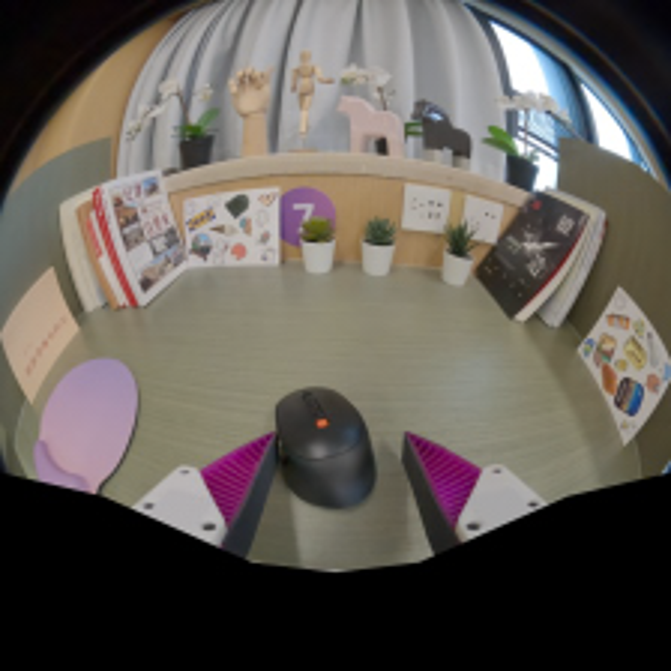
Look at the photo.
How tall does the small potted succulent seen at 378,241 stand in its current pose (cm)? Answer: 9.5 centimetres
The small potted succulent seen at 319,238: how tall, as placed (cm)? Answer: 9.1 centimetres
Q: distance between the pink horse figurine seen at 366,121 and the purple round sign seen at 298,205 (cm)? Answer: 23.7 centimetres
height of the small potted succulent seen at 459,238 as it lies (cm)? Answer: 10.5 centimetres
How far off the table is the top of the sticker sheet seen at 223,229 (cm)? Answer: 13.8 centimetres
